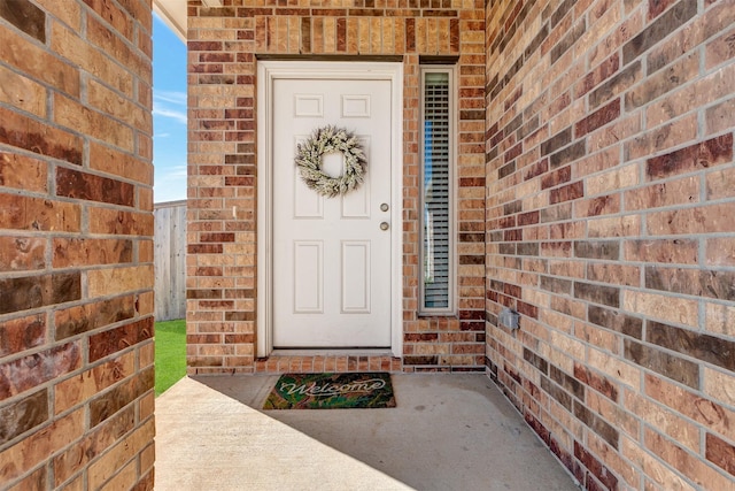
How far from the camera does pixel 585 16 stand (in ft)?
4.48

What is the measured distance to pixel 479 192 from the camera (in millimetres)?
2523

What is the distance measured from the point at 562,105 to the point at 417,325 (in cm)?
160

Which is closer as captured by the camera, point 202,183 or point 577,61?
point 577,61

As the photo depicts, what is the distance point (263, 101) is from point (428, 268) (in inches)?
66.4

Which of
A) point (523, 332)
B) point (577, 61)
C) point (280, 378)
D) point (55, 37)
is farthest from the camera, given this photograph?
point (280, 378)

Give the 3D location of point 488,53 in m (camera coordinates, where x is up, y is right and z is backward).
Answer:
(1.32, 0.83, -2.46)

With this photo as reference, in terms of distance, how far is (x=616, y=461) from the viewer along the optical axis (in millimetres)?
1185

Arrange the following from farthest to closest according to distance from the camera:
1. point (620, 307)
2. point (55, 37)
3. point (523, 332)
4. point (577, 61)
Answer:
point (523, 332) > point (577, 61) > point (620, 307) > point (55, 37)

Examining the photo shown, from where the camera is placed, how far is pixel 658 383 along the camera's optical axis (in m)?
1.02

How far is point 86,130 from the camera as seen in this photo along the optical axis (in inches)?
33.9

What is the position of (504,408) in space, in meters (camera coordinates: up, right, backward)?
(-0.90, 0.76, -1.98)

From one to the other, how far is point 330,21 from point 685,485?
2881 mm

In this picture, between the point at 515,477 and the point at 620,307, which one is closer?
the point at 620,307

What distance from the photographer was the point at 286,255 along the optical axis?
264 centimetres

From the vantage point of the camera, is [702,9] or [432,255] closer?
[702,9]

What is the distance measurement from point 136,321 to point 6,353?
358mm

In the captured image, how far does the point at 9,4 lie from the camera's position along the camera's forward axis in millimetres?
684

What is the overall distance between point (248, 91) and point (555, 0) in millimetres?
1896

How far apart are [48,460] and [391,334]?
2068 millimetres

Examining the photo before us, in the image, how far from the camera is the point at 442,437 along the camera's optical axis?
1.71m

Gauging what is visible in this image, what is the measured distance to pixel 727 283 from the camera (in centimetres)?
83

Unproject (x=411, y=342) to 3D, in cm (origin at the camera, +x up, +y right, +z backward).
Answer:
(-68, 31, -251)
